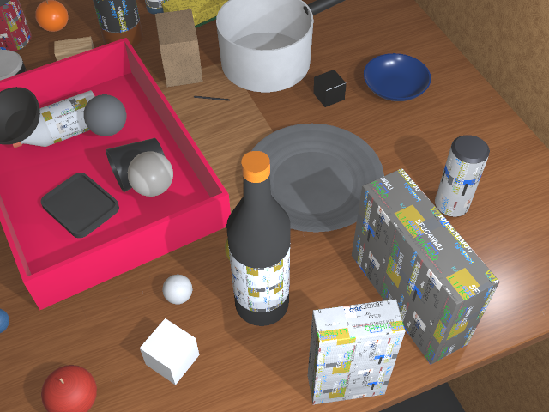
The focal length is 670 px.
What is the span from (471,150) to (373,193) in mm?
182

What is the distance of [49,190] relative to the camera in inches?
41.66

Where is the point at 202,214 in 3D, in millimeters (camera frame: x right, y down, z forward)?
(-104, 12, 961)

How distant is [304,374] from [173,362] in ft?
0.564

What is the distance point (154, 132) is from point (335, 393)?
54.4 centimetres

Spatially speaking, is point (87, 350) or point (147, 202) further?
point (147, 202)

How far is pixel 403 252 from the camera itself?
32.39 inches

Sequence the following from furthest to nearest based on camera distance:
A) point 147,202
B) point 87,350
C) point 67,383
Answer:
point 147,202, point 87,350, point 67,383

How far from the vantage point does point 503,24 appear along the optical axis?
1.115 meters

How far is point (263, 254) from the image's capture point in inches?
30.54

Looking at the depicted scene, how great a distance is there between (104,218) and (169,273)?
0.455 feet

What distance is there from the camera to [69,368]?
824 mm

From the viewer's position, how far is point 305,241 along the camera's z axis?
1003 mm

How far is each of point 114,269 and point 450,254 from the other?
46.7cm

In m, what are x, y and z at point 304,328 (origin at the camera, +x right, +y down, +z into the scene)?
(0.042, 0.168, 0.916)

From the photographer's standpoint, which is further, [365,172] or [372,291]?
[365,172]

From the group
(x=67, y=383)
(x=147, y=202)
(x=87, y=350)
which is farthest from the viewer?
(x=147, y=202)

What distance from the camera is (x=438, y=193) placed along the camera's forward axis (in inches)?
39.98

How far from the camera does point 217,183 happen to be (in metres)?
0.971

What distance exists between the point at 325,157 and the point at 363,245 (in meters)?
0.216

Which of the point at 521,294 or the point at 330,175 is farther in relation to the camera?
the point at 330,175

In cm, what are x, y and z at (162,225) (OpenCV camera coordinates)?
(-15.6, 2.7, 93.4)

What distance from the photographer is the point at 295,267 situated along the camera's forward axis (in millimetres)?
975
